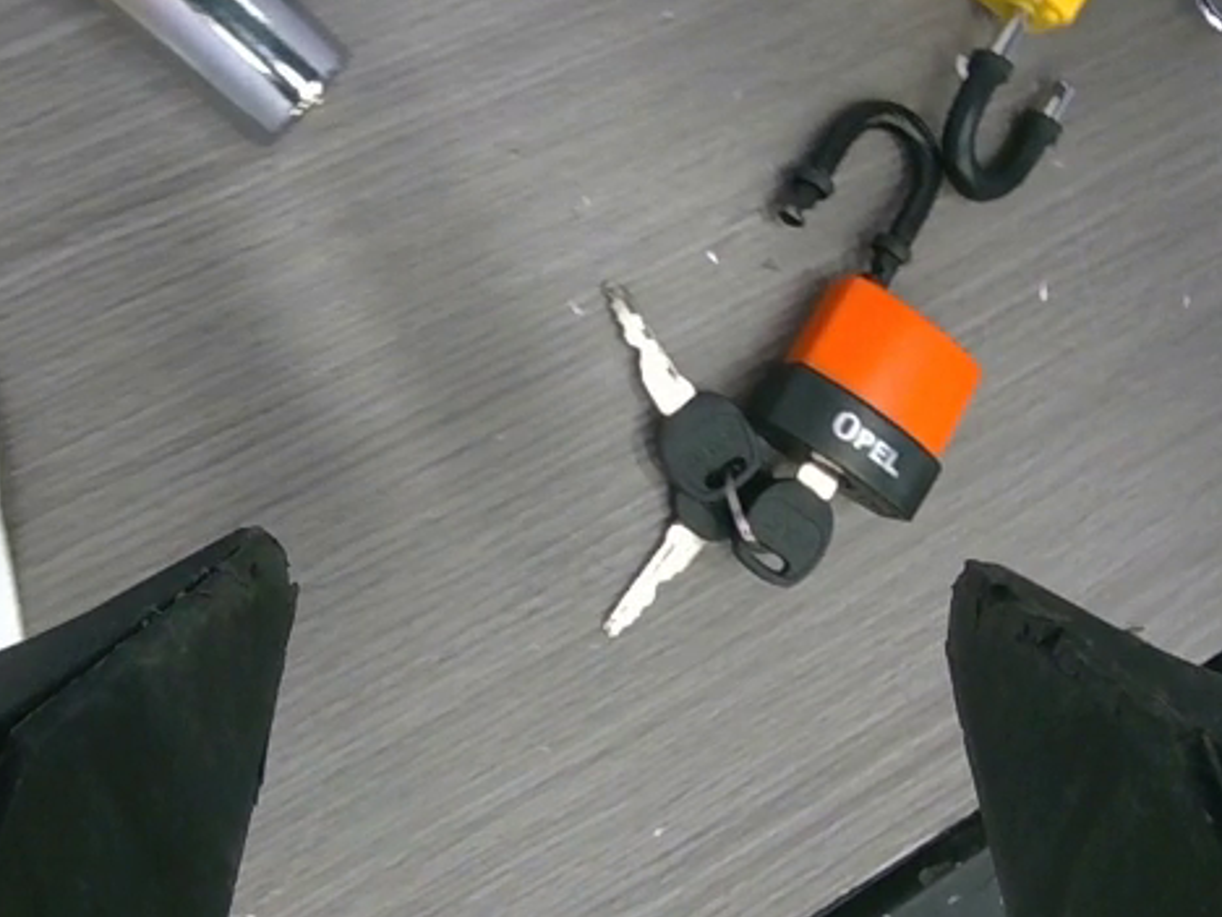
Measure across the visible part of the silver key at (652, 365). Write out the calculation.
Physical size ~ 3.0 cm
Opposite edges: (606, 300), (681, 406)
Apparent size = sqrt((681 - 606)**2 + (406 - 300)**2) = 130 px
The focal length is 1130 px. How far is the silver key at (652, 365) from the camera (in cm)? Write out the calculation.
Depth = focal length * physical size / apparent size = 1130 * 3.0 / 130 = 26.1 cm
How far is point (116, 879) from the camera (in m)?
0.095
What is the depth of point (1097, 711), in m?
0.098
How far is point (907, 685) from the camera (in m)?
0.300
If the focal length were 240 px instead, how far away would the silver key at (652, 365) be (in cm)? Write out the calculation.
Depth = focal length * physical size / apparent size = 240 * 3.0 / 130 = 5.5 cm
